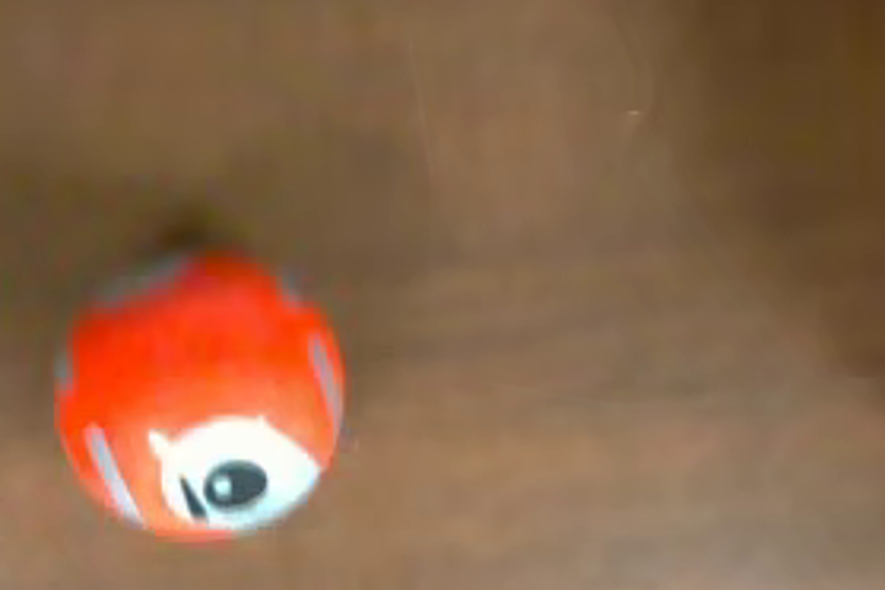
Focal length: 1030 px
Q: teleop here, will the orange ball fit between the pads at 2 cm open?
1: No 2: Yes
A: 1
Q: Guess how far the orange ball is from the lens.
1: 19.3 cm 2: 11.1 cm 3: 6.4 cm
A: 1
